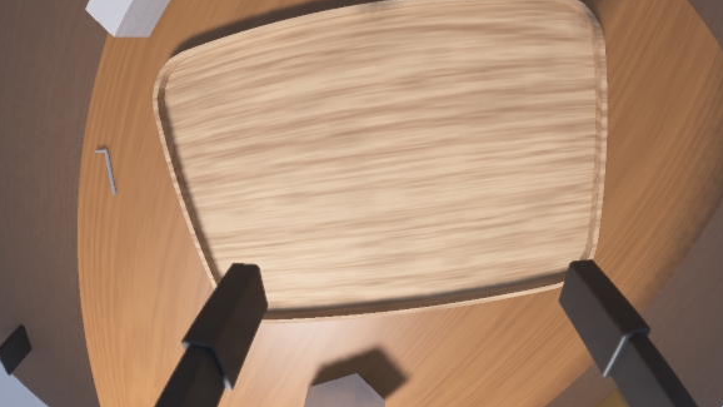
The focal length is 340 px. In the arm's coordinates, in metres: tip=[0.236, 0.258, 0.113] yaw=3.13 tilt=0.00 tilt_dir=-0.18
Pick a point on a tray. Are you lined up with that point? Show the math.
Tray: at (394, 152)
Spot straight below the gripper: (404, 174)
Error right in the picture ≈ -0.006 m
Error up in the picture ≈ 0.015 m
Picture right, in the arm's axes = (cos(yaw), sin(yaw)) = (cos(3.13), sin(3.13)) = (-1.000, 0.012)
Picture up, in the arm's axes = (-sin(yaw), cos(yaw)) = (-0.012, -1.000)
Move = error right × picture right + error up × picture up = -0.006 × (-1.000, 0.012) + 0.015 × (-0.012, -1.000) = (0.006, -0.015) m
Target = tip + move = (0.236, 0.258) + (0.006, -0.015) = (0.242, 0.243) m
Length of the move = √(0.006² + (-0.015)²) = 0.016 m
Lined up (within 0.02 m)? 0.016 < 0.02, so yes
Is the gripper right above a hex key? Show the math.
Hex key: at (109, 168)
Spot straight below the gripper: (404, 174)
Error right in the picture ≈ -0.243 m
Error up in the picture ≈ 0.008 m
Picture right, in the arm's axes = (cos(yaw), sin(yaw)) = (cos(3.13), sin(3.13)) = (-1.000, 0.012)
Picture up, in the arm's axes = (-sin(yaw), cos(yaw)) = (-0.012, -1.000)
Move = error right × picture right + error up × picture up = -0.243 × (-1.000, 0.012) + 0.008 × (-0.012, -1.000) = (0.243, -0.011) m
Target = tip + move = (0.236, 0.258) + (0.243, -0.011) = (0.479, 0.247) m
Length of the move = √(0.243² + (-0.011)²) = 0.243 m
Lined up (within 0.02 m)? 0.243 ≥ 0.02, so no
